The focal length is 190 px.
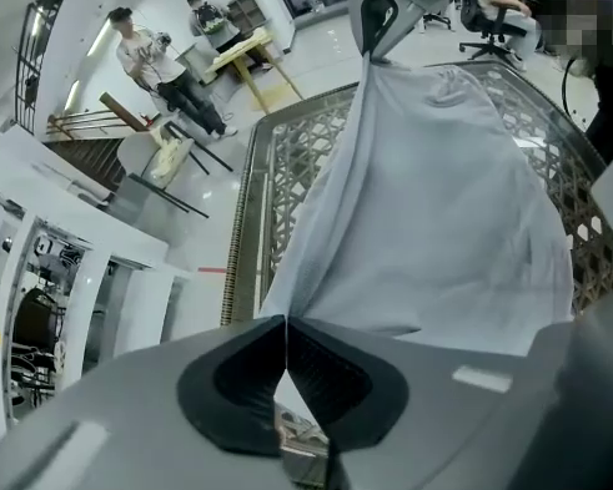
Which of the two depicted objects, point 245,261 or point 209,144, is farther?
point 209,144

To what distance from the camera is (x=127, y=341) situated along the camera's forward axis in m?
0.941

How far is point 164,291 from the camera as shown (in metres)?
1.024

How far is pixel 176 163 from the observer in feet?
3.294

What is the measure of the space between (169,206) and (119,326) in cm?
123.0

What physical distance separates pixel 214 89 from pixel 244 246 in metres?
3.248

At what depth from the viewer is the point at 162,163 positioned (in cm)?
100.4

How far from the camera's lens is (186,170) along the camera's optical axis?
1756 millimetres

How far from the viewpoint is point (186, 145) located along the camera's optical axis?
1.060 m

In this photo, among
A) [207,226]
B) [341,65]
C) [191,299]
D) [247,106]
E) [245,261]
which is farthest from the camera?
[247,106]

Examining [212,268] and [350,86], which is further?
[212,268]

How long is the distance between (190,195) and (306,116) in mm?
1675

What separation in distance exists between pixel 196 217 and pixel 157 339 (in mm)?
989

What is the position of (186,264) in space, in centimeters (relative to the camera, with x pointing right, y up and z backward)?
(-91.1, -17.3, -126.2)

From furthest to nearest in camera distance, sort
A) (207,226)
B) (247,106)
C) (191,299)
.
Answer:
(247,106)
(207,226)
(191,299)

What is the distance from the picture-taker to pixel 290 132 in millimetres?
330

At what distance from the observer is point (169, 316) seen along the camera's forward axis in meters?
1.136

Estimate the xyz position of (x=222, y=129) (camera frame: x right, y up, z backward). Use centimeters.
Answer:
(-93.1, 131.6, -173.7)

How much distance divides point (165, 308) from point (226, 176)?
1.177 m

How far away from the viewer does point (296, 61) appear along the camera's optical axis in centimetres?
203.1

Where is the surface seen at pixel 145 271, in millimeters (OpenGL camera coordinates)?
(-1223, -237, -1133)

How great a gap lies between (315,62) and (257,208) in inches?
112.16

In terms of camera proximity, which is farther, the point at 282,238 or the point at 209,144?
the point at 209,144
